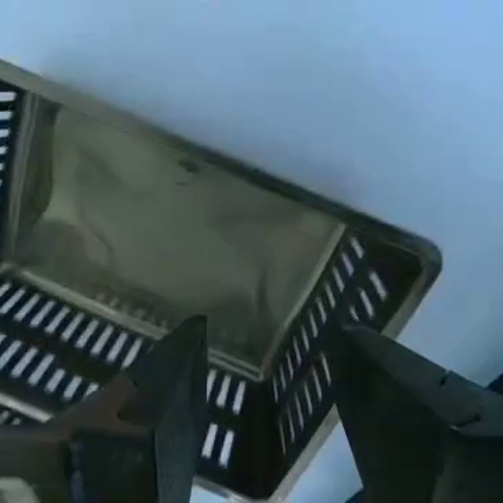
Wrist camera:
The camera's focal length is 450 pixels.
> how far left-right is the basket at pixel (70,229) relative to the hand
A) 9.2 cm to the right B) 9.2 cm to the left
B) 9.2 cm to the left
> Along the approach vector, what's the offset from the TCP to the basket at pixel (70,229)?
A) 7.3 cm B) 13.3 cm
B) 13.3 cm
